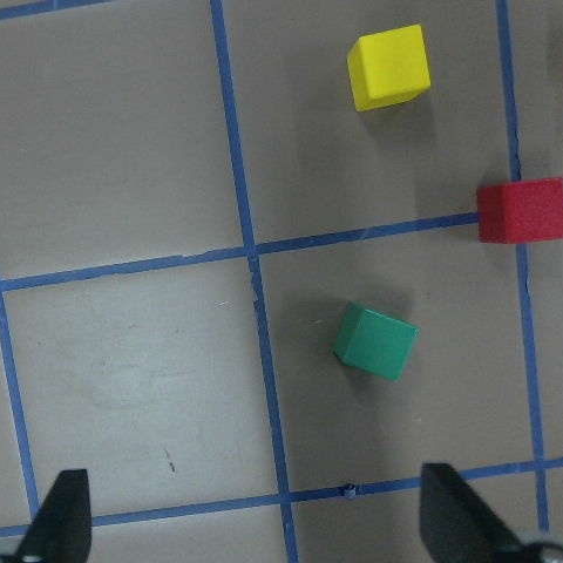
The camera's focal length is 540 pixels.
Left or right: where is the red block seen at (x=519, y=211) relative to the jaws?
Right
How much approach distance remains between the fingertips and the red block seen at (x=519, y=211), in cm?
29.1 centimetres
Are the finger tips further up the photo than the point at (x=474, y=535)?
Yes
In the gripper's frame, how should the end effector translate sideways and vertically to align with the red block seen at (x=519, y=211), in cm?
Right: 23.6 centimetres and up: 8.3 centimetres
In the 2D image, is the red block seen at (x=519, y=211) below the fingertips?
No
